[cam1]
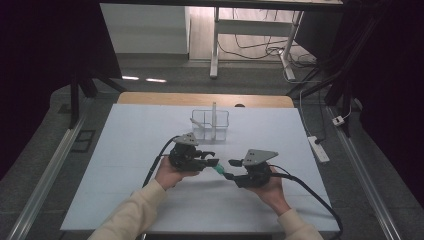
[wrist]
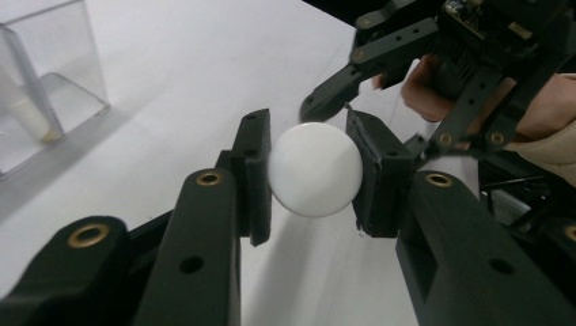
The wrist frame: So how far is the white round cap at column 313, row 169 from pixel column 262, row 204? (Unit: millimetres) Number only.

20

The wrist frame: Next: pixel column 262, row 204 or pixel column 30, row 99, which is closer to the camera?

pixel column 262, row 204

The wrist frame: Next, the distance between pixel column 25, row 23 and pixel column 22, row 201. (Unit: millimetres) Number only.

100

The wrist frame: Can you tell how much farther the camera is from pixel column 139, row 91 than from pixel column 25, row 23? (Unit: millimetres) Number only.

104

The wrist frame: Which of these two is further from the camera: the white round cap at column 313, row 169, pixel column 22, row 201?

pixel column 22, row 201

